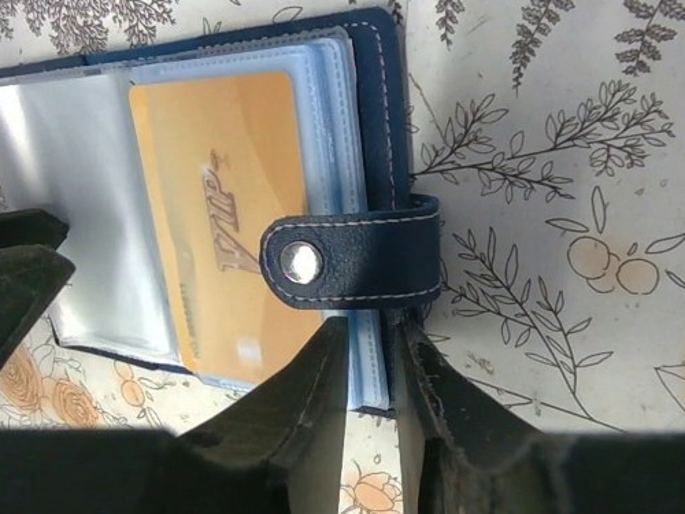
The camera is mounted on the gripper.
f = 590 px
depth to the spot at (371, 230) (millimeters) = 126
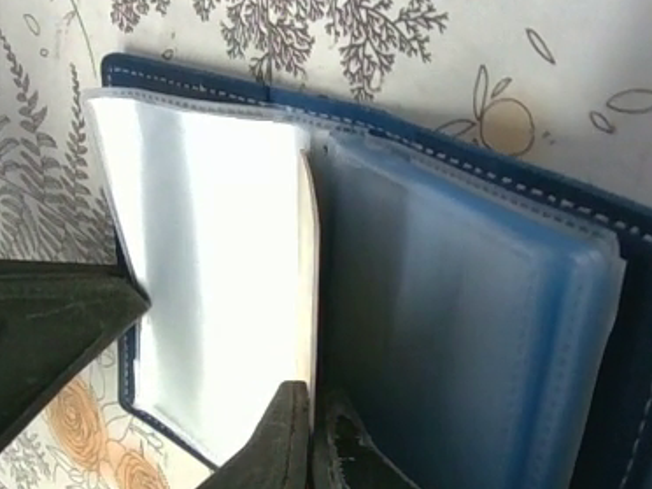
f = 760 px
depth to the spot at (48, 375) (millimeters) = 199
